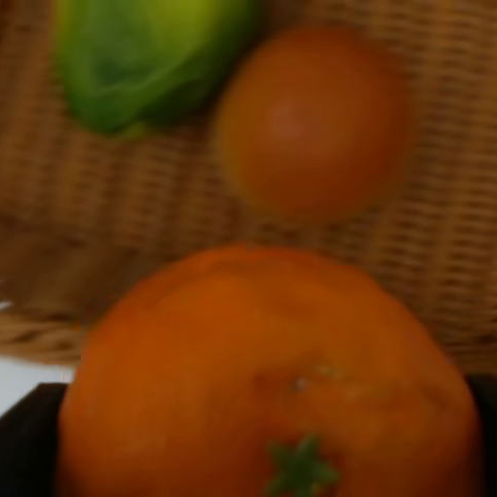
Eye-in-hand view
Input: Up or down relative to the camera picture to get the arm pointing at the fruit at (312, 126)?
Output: up
